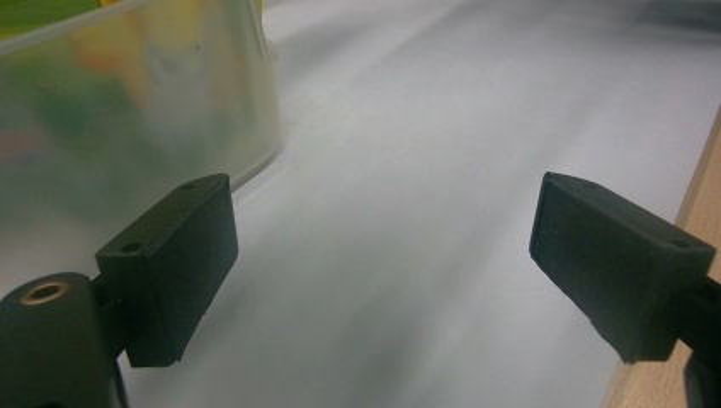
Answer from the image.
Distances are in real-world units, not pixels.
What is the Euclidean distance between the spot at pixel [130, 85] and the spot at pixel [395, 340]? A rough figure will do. 12cm
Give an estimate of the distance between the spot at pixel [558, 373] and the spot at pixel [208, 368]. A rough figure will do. 12cm
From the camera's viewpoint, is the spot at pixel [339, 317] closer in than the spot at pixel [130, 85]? no
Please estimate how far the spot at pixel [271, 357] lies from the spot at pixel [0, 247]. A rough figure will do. 9cm
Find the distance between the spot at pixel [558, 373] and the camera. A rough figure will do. 12cm
